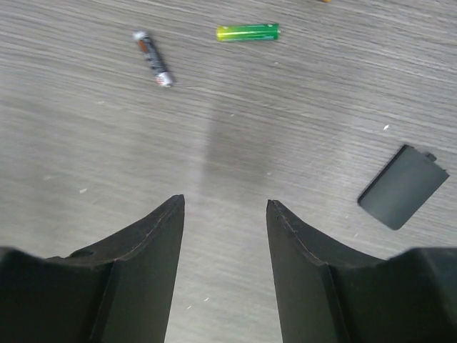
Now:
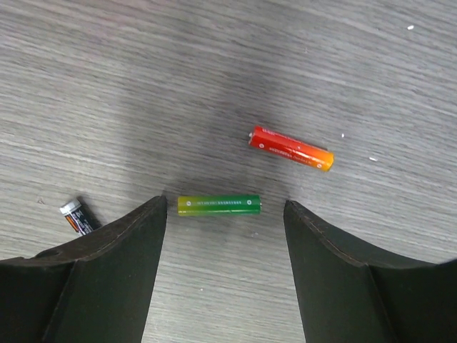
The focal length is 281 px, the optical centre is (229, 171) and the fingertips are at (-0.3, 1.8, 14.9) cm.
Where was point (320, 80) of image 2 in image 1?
out of view
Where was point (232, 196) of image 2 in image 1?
[258, 24]
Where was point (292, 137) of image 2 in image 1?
out of view
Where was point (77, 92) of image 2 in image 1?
out of view
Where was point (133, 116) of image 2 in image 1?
out of view
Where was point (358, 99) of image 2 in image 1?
out of view
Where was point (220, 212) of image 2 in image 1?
[248, 33]
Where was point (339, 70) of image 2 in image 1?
out of view
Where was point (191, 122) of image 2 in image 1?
out of view
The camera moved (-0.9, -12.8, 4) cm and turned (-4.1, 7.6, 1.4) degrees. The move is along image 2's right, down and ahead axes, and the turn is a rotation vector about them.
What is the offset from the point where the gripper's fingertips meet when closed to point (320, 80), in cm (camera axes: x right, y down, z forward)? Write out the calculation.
Match in image 1: out of view, so can't triangulate
Depth by eye ≈ 13.6 cm
Right of the camera = (x − centre x) × depth / focal length = (320 − 229) × 13.6 / 281 = 4.4 cm
Down from the camera = (y − centre y) × depth / focal length = (80 − 171) × 13.6 / 281 = -4.4 cm
From the fingertips = (right, down, depth) − fingertips = (4.4, -4.4, 13.6) − (-0.3, 1.8, 14.9) = (4.7, -6.2, -1.3) cm
Between the fingers? no
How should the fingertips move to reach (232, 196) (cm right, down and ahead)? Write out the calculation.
Match in image 1: (258, 24)
Lens distortion: small
Corrected for the turn = (258, 24) rotated by (4.1, -7.6, -1.4) degrees = (217, -2)
Shift in y = -2 − 196 = -198 px
Pixels from centre = -2 − 171 = -173 px
Depth = (focal length × move down − pixels from centre × move ahead) / shift = (281 × (-12.8) − (-173) × 4) / (-198) = (-3596.8 − (-692)) / (-198) = -2904.8 / (-198) = 14.7 cm
Right of the camera = (x − centre x) × depth / focal length = (232 − 229) × 14.7 / 281 = 0.2 cm
Down from the camera = (y − centre y) × depth / focal length = (196 − 171) × 14.7 / 281 = 1.3 cm
From the fingertips = (right, down, depth) − fingertips = (0.2, 1.3, 14.7) − (-0.3, 1.8, 14.9) = (0.5, -0.5, -0.2) cm
Between the fingers? yes
